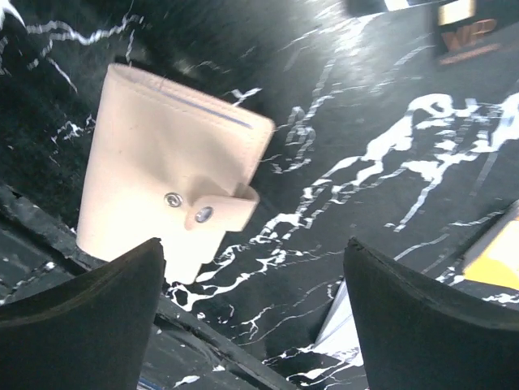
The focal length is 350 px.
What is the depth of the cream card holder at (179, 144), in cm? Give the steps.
Physical size ~ 8.7 cm
Opposite edges: (90, 154), (254, 208)
Apparent size = sqrt((254 - 90)**2 + (208 - 154)**2) = 173 px
Distance from the camera = focal length * physical size / apparent size = 350 * 8.7 / 173 = 17.6 cm
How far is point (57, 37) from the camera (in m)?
0.151
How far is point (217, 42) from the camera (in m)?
0.158
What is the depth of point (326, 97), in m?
0.176
